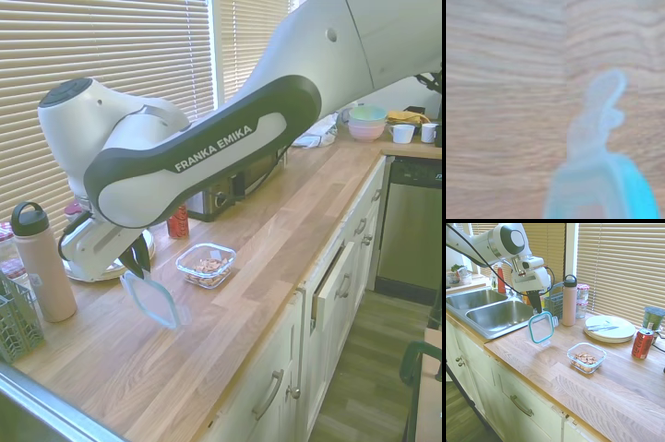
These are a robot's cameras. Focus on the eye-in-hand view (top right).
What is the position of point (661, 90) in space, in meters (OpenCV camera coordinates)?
(0.054, -0.009, 0.347)

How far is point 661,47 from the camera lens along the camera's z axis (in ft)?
1.151

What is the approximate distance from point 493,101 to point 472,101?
10 mm

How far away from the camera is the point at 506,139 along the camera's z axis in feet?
1.029

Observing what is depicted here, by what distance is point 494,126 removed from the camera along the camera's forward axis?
1.025 feet

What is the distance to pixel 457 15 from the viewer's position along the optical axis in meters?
0.315

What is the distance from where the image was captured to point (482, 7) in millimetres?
320

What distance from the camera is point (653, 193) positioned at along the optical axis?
1.100 feet

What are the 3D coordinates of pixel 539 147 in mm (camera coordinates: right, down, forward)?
(-8, 18, 318)

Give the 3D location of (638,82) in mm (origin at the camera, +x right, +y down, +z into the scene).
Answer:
(42, -14, 343)

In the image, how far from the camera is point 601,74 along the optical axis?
1.104 feet

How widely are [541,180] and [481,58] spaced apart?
0.064 m

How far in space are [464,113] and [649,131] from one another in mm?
95

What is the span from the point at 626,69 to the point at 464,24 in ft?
0.280

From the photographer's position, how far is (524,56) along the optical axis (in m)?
0.324

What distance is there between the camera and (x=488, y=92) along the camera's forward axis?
0.314m
